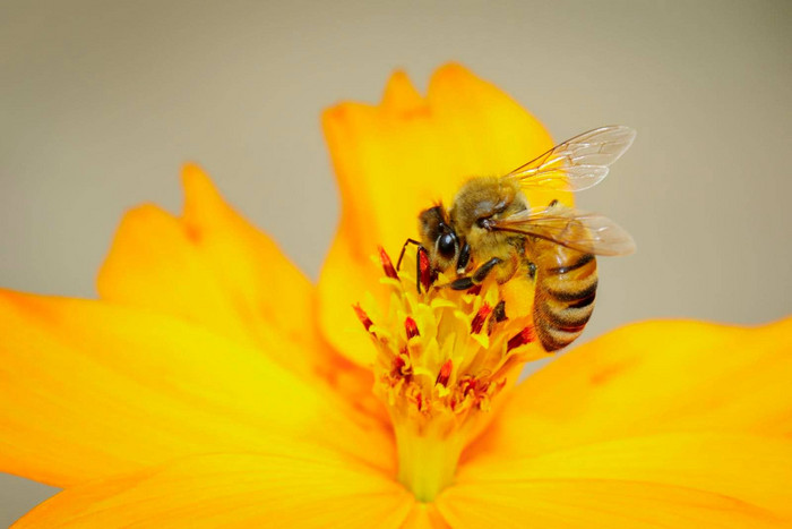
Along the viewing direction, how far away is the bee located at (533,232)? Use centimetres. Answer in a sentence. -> The depth of the bee located at (533,232) is 7.7 centimetres.
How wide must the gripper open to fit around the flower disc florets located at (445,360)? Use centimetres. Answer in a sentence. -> The flower disc florets located at (445,360) is approximately 0.9 centimetres in width.
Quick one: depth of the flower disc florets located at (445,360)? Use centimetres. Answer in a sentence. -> The flower disc florets located at (445,360) has a depth from the camera of 7.9 centimetres.
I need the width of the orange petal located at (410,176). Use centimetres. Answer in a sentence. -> The width across the orange petal located at (410,176) works out to 1.5 centimetres.
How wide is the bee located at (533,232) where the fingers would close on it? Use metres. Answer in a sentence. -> Edge to edge, the bee located at (533,232) spans 0.009 metres.
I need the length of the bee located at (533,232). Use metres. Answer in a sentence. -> Physically, the bee located at (533,232) is about 0.014 metres in length.
